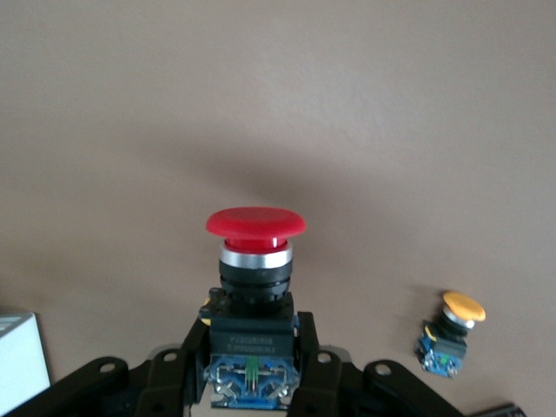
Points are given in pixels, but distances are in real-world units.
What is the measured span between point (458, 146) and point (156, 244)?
311mm

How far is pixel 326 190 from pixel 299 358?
215mm

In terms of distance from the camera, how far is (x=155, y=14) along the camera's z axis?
0.299 metres

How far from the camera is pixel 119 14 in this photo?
30.1cm

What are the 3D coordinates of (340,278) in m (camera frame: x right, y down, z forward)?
(0.062, 0.070, 0.345)

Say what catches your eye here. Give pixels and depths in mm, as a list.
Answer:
- round red mushroom cap [254,222]: 130 mm
- yellow-orange cap [465,306]: 322 mm

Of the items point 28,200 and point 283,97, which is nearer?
point 283,97

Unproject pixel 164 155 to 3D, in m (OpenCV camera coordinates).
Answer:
(-0.113, -0.054, 0.327)

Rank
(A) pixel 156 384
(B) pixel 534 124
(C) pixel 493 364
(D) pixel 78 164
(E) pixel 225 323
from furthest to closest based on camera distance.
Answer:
1. (C) pixel 493 364
2. (D) pixel 78 164
3. (B) pixel 534 124
4. (E) pixel 225 323
5. (A) pixel 156 384

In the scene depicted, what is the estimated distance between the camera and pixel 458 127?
1.002ft

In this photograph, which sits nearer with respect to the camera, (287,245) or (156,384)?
(156,384)

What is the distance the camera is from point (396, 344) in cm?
35.9

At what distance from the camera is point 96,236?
35.1 cm

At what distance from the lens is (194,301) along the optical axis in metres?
0.362

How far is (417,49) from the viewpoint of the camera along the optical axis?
0.293 metres

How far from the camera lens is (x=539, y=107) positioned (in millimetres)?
297

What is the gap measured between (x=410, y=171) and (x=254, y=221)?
23.2cm

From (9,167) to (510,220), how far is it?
502 mm
